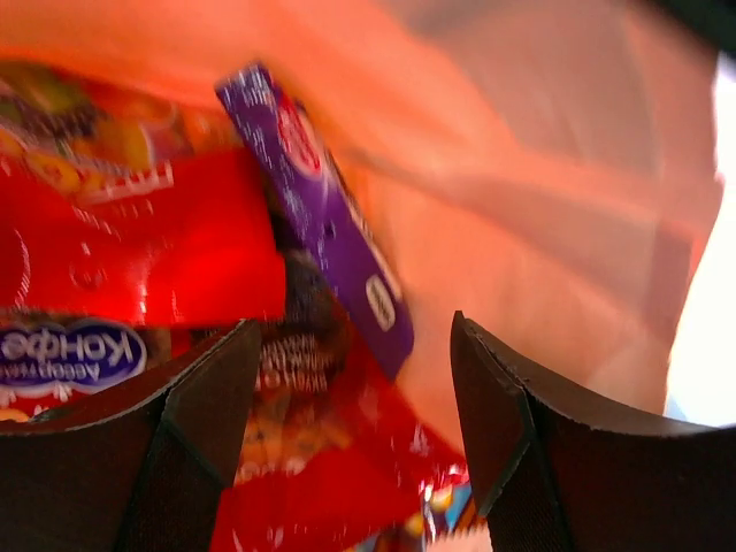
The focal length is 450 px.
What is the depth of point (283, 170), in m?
0.171
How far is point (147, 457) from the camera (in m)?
0.082
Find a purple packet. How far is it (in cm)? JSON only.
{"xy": [313, 196], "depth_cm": 17.4}
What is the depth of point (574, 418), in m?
0.068
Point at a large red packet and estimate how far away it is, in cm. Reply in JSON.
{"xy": [138, 242], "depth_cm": 21.3}
